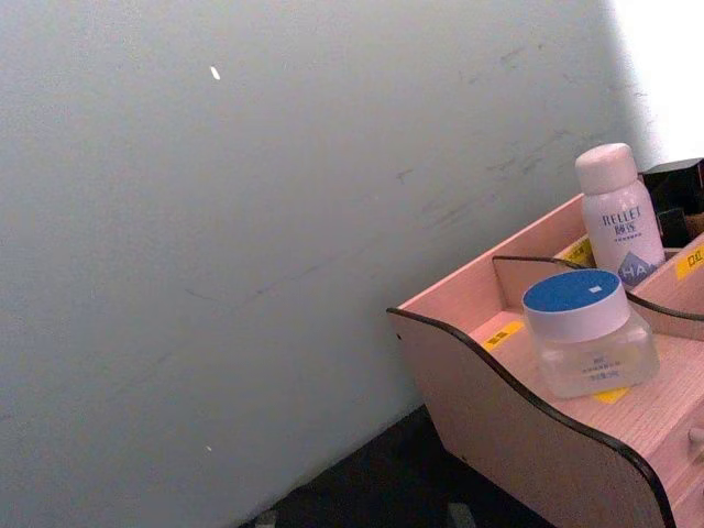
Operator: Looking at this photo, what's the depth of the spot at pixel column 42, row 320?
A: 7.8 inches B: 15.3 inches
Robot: B
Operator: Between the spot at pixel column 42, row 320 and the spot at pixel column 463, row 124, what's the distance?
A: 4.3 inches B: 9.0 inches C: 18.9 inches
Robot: C
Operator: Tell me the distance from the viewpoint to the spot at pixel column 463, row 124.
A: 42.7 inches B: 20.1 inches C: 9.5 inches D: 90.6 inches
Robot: B
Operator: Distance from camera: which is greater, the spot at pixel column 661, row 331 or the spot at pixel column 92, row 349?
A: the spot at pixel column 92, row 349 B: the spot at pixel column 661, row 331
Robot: A
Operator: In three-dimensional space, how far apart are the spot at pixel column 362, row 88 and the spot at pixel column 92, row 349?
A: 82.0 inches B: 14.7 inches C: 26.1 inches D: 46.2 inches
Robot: B
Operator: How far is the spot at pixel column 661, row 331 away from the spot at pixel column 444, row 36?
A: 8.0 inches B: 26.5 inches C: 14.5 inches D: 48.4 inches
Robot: C
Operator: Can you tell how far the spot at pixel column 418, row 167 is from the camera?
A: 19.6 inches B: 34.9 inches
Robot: A
